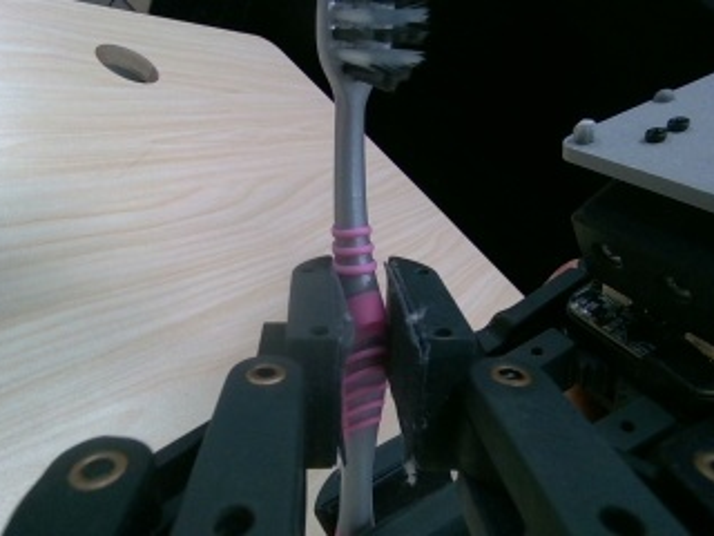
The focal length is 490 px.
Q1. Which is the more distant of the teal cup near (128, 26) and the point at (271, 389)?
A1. Not visible

